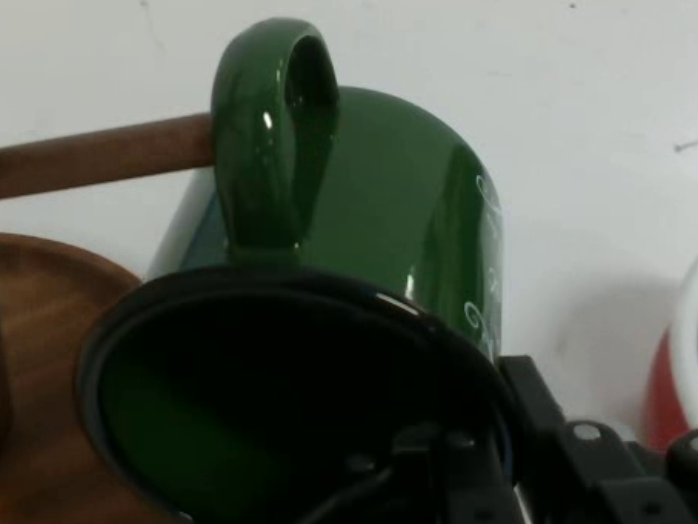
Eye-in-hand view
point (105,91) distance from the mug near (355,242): 26 cm.
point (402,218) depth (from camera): 18 cm.
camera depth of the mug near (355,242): 16 cm.
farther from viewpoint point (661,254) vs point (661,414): Point (661,254).
